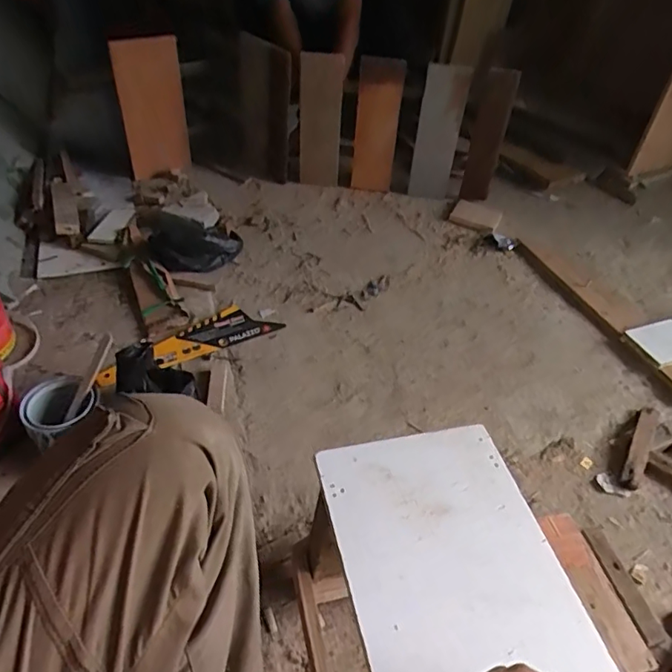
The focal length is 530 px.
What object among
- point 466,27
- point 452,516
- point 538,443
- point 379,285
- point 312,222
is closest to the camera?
point 452,516

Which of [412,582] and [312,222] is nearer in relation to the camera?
[412,582]

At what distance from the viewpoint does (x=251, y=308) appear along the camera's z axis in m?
1.127

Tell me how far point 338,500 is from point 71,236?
96.0 cm

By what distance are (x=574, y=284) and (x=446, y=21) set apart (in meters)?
1.419

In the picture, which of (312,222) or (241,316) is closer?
(241,316)

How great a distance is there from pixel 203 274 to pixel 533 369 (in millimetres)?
741

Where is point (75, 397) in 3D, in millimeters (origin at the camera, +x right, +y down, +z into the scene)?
(-394, 92, 799)

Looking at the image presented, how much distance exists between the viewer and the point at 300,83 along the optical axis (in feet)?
4.794

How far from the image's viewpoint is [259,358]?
3.414 ft

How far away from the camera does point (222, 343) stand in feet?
3.431

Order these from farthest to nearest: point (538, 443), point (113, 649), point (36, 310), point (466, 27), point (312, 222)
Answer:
point (466, 27) > point (312, 222) > point (36, 310) > point (538, 443) > point (113, 649)

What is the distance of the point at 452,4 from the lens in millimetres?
2087

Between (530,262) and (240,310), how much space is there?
738 millimetres

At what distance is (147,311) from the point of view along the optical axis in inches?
42.48

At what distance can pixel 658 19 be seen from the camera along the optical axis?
1709 mm

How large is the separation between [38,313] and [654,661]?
1.191 metres

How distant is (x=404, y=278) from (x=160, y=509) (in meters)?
1.017

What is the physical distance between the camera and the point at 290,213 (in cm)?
141.7

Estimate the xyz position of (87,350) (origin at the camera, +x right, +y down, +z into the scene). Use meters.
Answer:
(-0.481, 0.028, 1.026)

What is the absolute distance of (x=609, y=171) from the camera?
1.707m

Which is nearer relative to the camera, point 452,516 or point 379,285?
point 452,516

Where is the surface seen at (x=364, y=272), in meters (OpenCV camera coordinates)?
(0.068, -0.151, 1.259)
